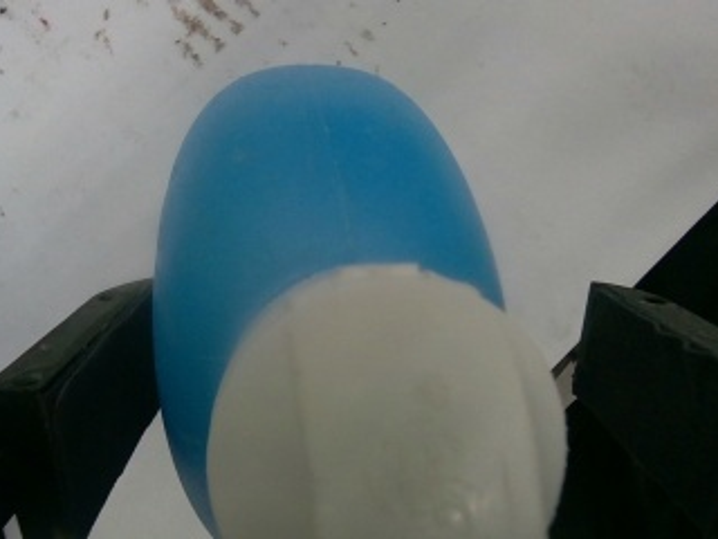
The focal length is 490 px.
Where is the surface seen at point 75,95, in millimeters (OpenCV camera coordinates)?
(-124, -76, 203)

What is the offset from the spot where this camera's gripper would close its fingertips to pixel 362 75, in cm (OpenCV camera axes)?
(0.0, -9.2, 9.9)

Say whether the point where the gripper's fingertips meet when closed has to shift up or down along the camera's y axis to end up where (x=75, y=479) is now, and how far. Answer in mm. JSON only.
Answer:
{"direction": "down", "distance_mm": 22}

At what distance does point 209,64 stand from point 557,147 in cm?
17.3

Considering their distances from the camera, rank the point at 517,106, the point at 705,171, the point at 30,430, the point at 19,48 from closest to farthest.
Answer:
the point at 30,430 → the point at 19,48 → the point at 517,106 → the point at 705,171

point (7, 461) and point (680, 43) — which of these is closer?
point (7, 461)

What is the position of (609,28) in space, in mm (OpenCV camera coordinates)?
(124, -121, 251)

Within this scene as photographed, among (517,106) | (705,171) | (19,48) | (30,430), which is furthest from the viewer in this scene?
(705,171)

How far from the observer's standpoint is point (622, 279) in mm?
263

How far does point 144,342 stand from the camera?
86 mm

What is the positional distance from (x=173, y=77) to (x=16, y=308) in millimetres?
124

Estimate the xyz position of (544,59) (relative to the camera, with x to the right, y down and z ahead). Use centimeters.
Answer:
(9.1, -10.3, 24.6)

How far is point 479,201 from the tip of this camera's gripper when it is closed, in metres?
0.148

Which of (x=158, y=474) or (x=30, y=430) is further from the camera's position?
(x=158, y=474)

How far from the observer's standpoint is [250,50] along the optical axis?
0.217 metres

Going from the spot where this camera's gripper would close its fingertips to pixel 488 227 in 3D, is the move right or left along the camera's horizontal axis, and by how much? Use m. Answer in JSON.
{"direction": "right", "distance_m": 0.062}

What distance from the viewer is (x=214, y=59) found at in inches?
8.43

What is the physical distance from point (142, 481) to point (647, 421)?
21.7cm

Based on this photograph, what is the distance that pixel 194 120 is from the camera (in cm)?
21.4

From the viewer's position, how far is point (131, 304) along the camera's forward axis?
0.084 meters

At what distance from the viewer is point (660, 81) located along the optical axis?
0.259 metres

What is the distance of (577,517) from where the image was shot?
35.8 centimetres

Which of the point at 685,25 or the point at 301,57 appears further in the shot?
the point at 685,25

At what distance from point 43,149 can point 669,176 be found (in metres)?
0.305

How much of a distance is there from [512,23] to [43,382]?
0.253m

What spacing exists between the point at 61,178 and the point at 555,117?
0.235 metres

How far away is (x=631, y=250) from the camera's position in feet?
0.862
